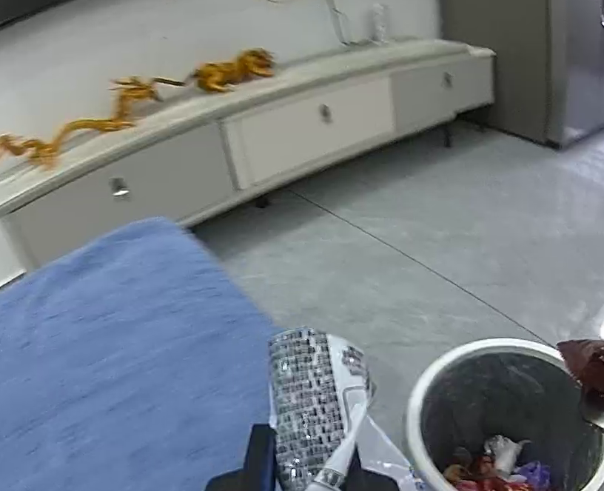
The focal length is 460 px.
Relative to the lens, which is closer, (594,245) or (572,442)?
(572,442)

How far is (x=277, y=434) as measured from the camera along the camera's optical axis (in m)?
0.102

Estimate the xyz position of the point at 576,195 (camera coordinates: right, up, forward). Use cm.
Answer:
(92.1, 20.0, 133.1)

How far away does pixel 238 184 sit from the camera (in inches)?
50.58

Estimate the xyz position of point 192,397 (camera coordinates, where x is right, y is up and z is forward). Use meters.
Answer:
(-0.070, -0.094, 0.268)

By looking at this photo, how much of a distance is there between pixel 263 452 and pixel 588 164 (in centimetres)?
186.1

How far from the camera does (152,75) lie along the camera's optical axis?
4.208 feet

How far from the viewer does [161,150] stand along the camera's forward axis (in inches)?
43.46

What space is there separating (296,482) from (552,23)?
71.93 inches

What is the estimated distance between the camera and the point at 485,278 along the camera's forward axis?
1.045 metres

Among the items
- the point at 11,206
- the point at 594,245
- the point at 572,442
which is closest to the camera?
the point at 572,442

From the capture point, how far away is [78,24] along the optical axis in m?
1.088

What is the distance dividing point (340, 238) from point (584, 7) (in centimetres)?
140.5

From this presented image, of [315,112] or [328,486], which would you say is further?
[315,112]

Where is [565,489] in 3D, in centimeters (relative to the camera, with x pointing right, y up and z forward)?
(34.8, -30.3, 45.5)

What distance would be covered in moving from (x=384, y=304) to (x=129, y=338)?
766mm

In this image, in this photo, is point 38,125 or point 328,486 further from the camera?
point 38,125

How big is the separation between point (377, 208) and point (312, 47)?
0.664 metres

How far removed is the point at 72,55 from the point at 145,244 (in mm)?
1018

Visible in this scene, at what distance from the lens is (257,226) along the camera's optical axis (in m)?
1.388

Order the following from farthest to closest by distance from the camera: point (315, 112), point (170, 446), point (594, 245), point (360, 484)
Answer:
1. point (315, 112)
2. point (594, 245)
3. point (170, 446)
4. point (360, 484)

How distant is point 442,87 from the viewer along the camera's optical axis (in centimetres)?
156.7

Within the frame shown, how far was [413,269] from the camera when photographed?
3.647 ft
